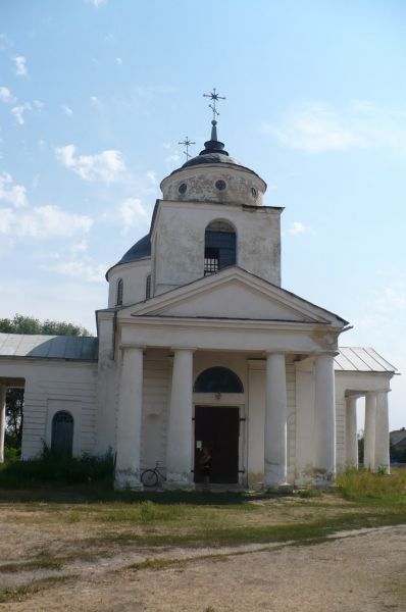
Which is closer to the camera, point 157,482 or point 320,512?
point 320,512

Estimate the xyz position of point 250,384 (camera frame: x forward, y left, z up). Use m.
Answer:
(20.25, -1.48, -2.43)

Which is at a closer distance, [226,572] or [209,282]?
[226,572]

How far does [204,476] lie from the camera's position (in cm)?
1958

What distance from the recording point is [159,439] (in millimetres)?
19859

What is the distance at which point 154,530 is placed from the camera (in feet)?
35.3

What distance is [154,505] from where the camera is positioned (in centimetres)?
1390

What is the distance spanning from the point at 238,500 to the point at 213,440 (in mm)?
4448

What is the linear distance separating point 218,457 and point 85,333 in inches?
1352

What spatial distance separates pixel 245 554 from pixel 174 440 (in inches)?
338

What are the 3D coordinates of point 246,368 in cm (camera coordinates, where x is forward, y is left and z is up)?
(2034, -136, -197)

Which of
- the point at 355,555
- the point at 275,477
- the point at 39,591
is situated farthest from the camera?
the point at 275,477

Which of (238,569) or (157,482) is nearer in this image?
(238,569)

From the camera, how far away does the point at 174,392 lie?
58.1 ft

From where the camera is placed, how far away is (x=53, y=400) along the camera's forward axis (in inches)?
950

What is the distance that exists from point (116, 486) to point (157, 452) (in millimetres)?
2843

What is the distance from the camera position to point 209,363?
20.2m

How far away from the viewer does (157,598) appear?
6.54 m

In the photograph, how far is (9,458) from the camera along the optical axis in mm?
27906

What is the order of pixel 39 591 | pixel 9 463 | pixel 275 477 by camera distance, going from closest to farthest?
pixel 39 591 → pixel 275 477 → pixel 9 463

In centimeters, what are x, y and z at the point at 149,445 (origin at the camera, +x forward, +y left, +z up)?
(1977, 163, -424)

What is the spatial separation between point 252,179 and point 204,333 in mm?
7203

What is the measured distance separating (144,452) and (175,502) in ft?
16.1
